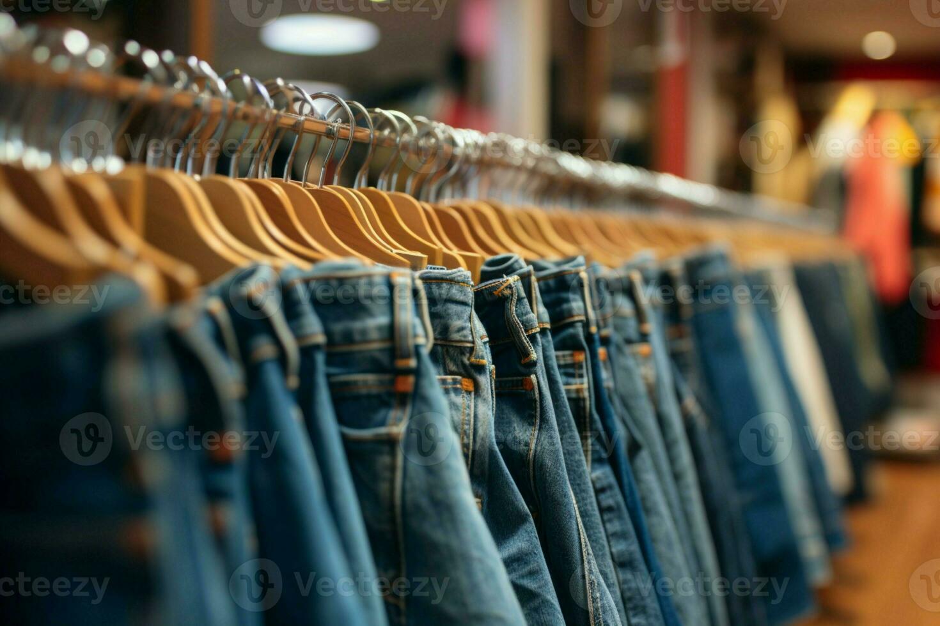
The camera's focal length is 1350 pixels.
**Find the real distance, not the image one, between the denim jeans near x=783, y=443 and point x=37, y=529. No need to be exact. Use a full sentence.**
The vector from the denim jeans near x=783, y=443 to point x=37, y=529 has a length of 4 ft.

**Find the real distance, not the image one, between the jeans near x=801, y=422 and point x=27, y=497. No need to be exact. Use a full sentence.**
The vector from the jeans near x=801, y=422 to point x=27, y=497 has a length of 5 ft.

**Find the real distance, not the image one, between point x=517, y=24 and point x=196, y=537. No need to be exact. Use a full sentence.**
The vector from point x=517, y=24 to point x=196, y=537 has a length of 7 ft.

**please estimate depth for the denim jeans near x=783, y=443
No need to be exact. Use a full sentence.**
From where the picture was taken, the denim jeans near x=783, y=443 are about 7 ft away.

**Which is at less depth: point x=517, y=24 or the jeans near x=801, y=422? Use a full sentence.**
Comparing point x=517, y=24 and the jeans near x=801, y=422, the smaller distance from the camera belongs to the jeans near x=801, y=422.

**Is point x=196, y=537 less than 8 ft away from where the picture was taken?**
yep

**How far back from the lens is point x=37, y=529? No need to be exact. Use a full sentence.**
From the look of it, point x=37, y=529 is 3 ft from the camera.

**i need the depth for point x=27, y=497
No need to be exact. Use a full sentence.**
Along the camera's viewing axis, point x=27, y=497 is 3 ft out.

